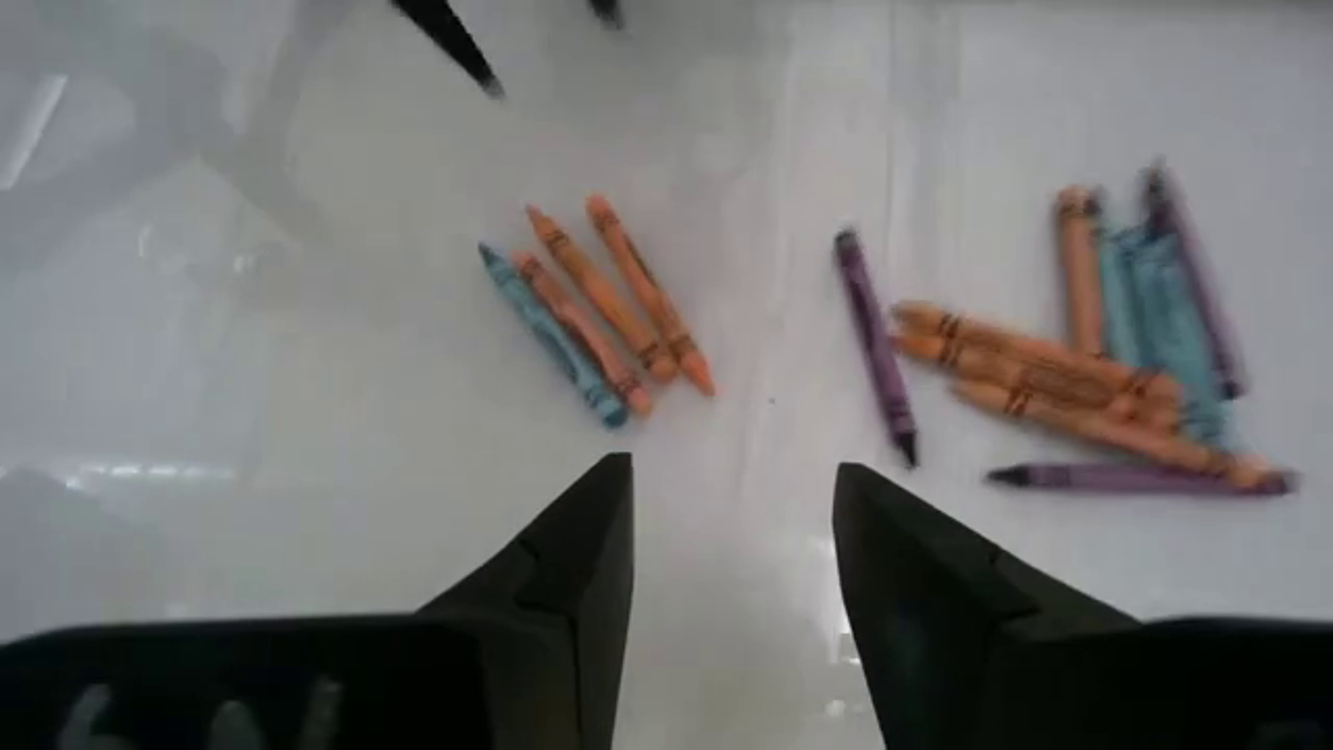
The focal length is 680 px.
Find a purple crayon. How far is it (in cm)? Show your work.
Location: (877, 346)
Edges: (842, 232), (913, 468)
Size in the image = sqrt((913 - 842)^2 + (468 - 232)^2) = 246 px
Physical size: about 9.1 cm
Distance = focal length * physical size / size in the image = 680 * 9.1 / 246 = 25.2 cm
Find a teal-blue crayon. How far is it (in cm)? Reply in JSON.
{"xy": [1173, 332], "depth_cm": 22.6}
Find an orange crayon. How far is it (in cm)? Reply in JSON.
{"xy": [655, 301], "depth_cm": 24.8}
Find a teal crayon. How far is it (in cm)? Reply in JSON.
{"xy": [605, 403], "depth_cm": 23.7}
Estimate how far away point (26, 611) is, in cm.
23.4
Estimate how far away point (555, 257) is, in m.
0.264
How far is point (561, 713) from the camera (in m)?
0.062
